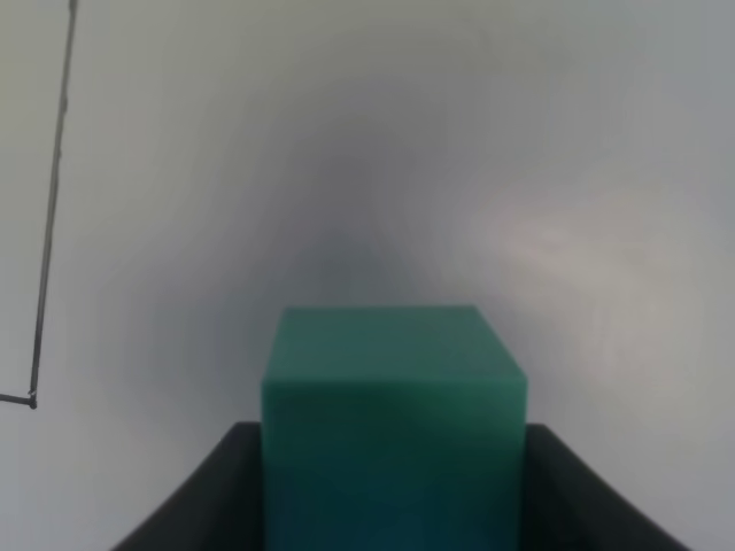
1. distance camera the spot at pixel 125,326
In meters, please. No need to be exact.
Maybe 0.27 meters.
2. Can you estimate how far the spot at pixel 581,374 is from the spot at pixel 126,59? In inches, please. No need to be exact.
Around 8 inches.
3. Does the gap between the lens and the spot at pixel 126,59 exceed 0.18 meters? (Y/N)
Y
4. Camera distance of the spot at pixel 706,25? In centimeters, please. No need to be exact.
Its depth is about 23 centimeters.
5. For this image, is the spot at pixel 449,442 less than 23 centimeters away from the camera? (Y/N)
Y
